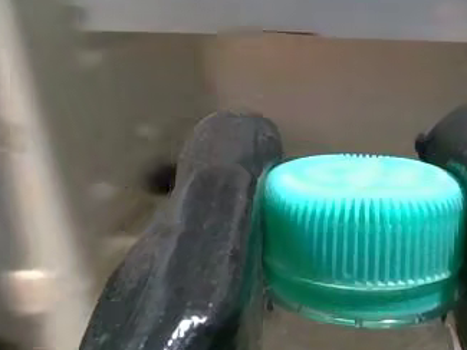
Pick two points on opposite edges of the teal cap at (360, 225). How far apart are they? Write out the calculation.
Actual size ≈ 2.5 cm
Opposite edges: (356, 326), (363, 155)
Size in the image = √((363 − 356)² + (326 − 155)²) = 171 px
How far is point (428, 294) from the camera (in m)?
0.07
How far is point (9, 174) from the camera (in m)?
0.45
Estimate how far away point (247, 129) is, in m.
0.09
